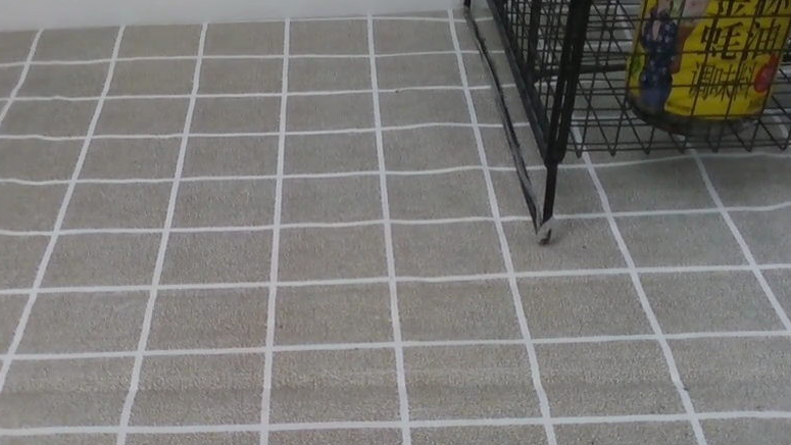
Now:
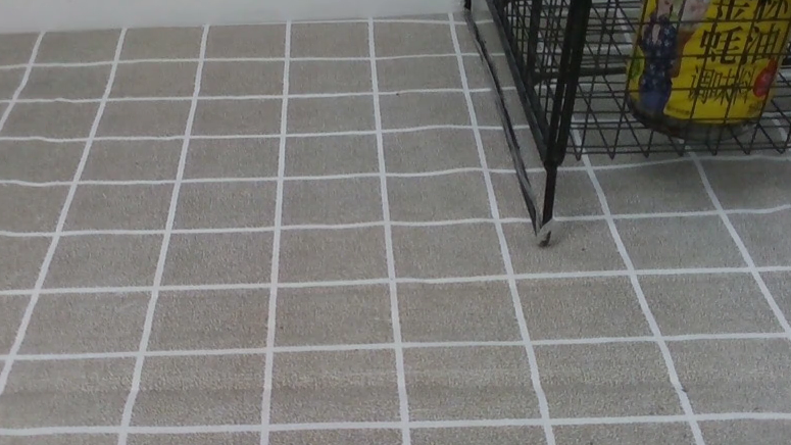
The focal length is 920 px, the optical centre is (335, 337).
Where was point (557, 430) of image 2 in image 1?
[558, 429]
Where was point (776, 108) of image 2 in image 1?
[777, 105]
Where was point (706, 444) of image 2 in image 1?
[708, 443]
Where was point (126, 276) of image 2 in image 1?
[124, 275]
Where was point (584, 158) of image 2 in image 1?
[584, 156]
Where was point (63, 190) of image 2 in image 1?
[62, 188]
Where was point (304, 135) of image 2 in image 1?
[303, 133]
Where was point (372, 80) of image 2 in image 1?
[371, 77]
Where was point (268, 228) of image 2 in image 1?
[268, 226]
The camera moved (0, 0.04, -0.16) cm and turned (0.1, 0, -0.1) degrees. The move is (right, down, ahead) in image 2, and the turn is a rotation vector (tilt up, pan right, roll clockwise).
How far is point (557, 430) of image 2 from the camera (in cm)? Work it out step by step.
Match in image 1: (558, 429)
Lens distortion: small
Without the rotation = (558, 429) rotated by (-0.1, 0, 0.1) degrees = (558, 431)
Shift in x = 558 - 557 = 1 px, too small to triangulate
Depth ~ 31.3 cm
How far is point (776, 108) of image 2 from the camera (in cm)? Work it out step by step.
Match in image 1: (777, 105)
Lens distortion: small
Without the rotation = (777, 105) rotated by (-0.1, 0, 0.1) degrees = (777, 107)
Shift in x = 777 - 776 = 1 px, too small to triangulate
Depth ~ 47.6 cm
